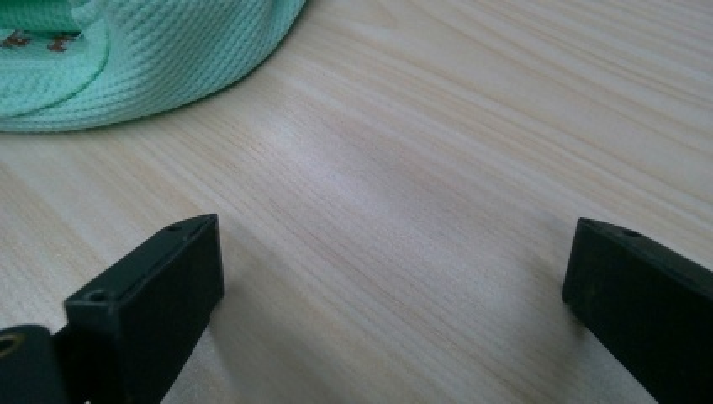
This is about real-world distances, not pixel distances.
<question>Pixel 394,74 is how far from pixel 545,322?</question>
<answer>9.5 cm</answer>
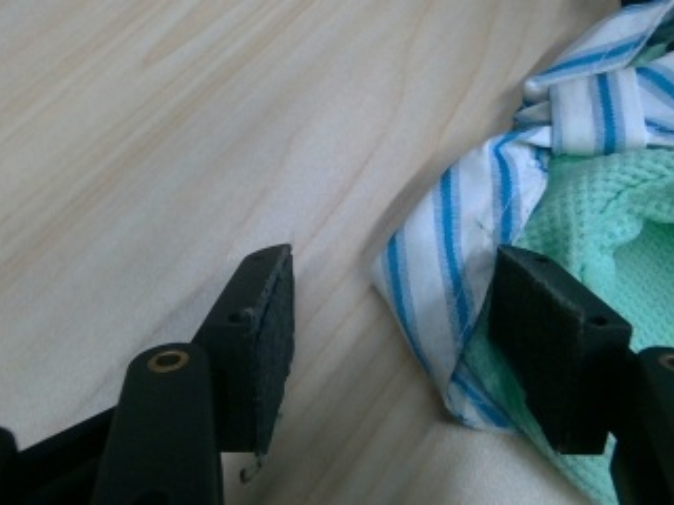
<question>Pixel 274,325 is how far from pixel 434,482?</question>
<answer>5.6 cm</answer>
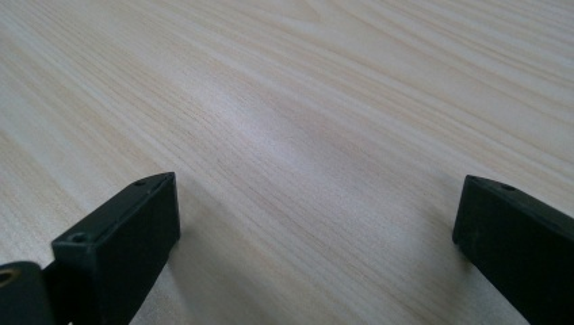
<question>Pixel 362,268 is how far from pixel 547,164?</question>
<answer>8.3 cm</answer>
